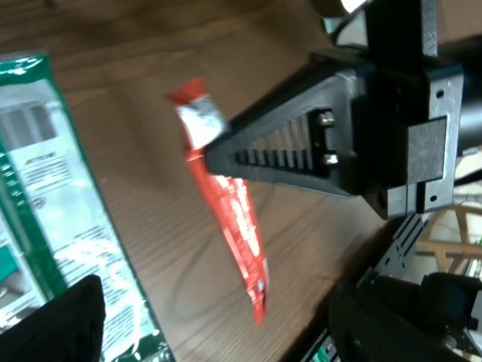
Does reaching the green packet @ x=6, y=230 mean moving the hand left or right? Left.
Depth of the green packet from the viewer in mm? 232 mm.
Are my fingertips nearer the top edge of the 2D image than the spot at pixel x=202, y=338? Yes.
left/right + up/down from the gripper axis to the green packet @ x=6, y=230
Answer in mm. Left: 154 mm and down: 62 mm.
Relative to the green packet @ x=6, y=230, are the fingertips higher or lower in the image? Lower.
